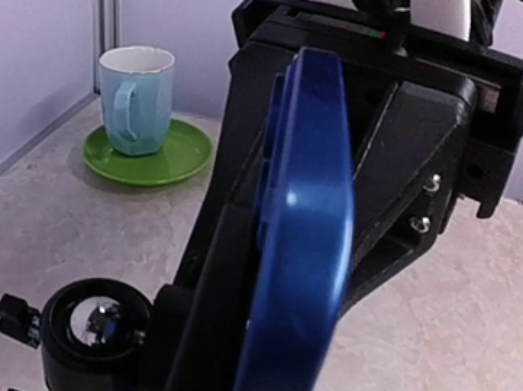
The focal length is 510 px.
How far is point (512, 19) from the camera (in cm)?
51.8
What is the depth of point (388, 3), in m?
0.110
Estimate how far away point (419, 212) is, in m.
0.134
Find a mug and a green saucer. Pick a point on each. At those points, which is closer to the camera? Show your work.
Mug: pixel (138, 74), depth ≈ 50.2 cm
Green saucer: pixel (183, 157), depth ≈ 58.6 cm
Depths: 50.2 < 58.6
Answer: mug
